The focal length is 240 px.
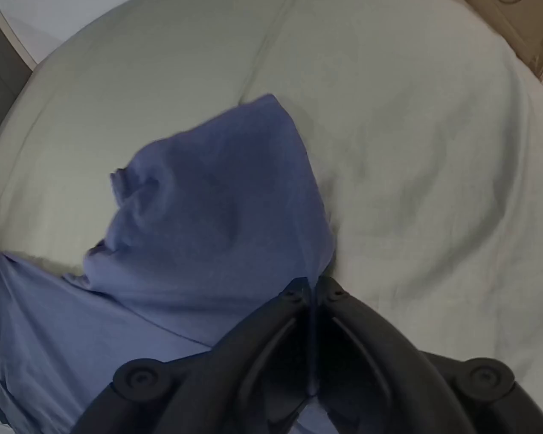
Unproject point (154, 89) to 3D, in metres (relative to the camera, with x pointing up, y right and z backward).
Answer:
(0.139, -0.141, -0.235)

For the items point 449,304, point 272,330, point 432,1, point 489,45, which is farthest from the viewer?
point 432,1

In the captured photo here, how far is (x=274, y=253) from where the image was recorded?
158 millimetres

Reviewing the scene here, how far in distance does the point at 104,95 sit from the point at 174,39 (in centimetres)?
12.7

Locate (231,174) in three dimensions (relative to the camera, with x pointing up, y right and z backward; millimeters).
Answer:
(31, -30, -178)

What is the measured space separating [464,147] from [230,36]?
0.29 m

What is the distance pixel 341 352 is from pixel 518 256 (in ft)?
0.52

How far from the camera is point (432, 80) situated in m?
0.17

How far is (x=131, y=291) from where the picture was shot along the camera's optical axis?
16.6 cm

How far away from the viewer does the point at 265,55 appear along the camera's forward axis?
21.6 centimetres

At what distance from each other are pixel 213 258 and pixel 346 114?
0.15 meters

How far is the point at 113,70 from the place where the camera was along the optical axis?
0.28 m

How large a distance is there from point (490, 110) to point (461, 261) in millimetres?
156

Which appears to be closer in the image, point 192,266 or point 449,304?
point 449,304

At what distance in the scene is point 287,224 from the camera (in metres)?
0.16

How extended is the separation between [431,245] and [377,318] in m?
0.09

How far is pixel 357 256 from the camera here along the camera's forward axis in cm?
14.3

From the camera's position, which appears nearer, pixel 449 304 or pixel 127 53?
pixel 449 304

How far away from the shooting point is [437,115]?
0.517ft

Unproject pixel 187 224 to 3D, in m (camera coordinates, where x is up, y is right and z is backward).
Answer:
(-0.007, -0.060, -0.170)

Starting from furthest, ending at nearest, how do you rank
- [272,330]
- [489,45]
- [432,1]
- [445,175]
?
[432,1] > [489,45] > [445,175] > [272,330]

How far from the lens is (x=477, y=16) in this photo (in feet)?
0.64

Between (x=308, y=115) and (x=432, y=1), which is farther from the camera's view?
(x=432, y=1)
